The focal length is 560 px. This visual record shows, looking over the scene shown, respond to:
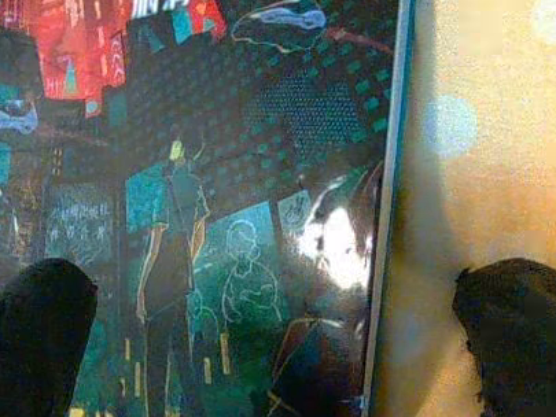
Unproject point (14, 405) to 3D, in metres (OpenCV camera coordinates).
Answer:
(-0.032, 0.024, 0.064)

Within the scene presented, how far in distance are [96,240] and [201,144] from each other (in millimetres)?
40

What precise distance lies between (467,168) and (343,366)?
44mm

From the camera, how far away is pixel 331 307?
102 millimetres

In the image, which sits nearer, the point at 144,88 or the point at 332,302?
the point at 332,302

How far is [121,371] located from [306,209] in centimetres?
6.3

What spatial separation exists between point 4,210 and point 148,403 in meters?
0.077

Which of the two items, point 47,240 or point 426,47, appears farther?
point 47,240

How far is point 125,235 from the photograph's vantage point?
0.135 metres

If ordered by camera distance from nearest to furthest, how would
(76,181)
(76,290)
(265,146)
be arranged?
1. (76,290)
2. (265,146)
3. (76,181)

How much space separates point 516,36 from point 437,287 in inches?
1.92

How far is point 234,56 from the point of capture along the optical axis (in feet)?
0.400

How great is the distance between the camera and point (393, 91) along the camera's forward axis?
3.97 inches

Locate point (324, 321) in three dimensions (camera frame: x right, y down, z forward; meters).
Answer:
(0.008, 0.021, 0.102)

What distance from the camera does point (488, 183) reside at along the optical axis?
4.21 inches

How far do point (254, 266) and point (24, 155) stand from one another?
8.7 centimetres

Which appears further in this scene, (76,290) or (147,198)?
(147,198)

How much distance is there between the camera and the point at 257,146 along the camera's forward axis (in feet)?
0.380

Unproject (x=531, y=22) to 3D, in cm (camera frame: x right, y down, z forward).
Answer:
(4.6, -3.3, 10.7)

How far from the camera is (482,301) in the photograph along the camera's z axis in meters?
0.090

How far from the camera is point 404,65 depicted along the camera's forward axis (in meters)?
0.104

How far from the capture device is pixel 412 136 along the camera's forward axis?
11.4 centimetres

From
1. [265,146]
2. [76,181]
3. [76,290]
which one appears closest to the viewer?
[76,290]
